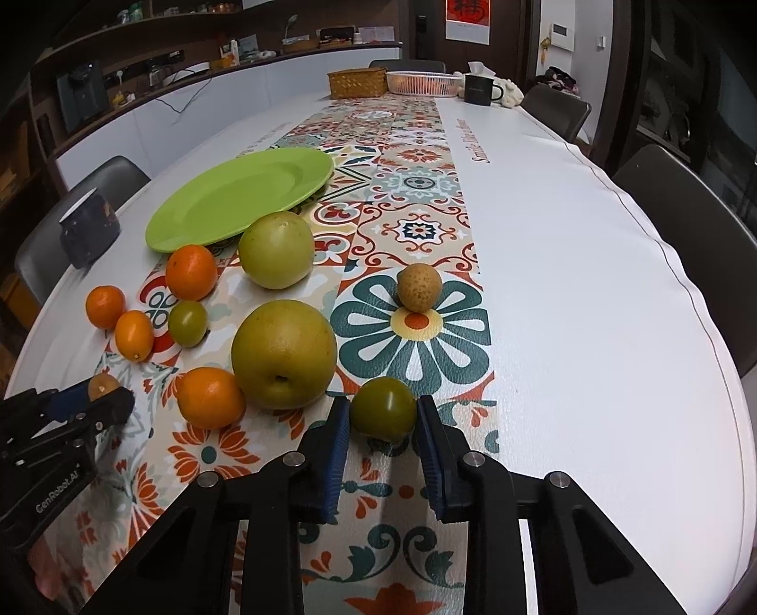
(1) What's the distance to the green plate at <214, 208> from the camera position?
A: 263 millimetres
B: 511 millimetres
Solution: A: 263 millimetres
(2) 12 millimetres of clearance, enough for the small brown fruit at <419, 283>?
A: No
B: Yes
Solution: A: No
